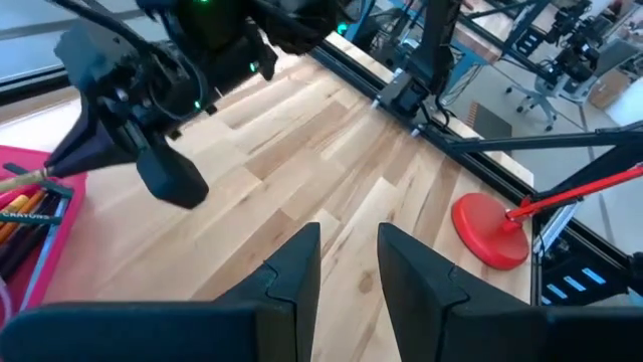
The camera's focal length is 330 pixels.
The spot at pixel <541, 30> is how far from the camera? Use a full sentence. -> From the lens, the spot at pixel <541, 30> is about 186.7 cm away.
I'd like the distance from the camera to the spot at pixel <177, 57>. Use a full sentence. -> Relative to the camera, the spot at pixel <177, 57> sits at a depth of 24.8 cm.
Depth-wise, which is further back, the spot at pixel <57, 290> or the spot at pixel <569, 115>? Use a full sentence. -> Comparing the spot at pixel <57, 290> with the spot at pixel <569, 115>, the object at greater depth is the spot at pixel <569, 115>.
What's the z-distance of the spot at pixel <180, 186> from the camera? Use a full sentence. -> Looking through the camera, the spot at pixel <180, 186> is about 24.8 cm away.
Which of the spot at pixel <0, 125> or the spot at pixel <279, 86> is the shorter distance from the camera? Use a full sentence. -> Of the spot at pixel <0, 125> and the spot at pixel <279, 86>, the shallower in depth is the spot at pixel <0, 125>.
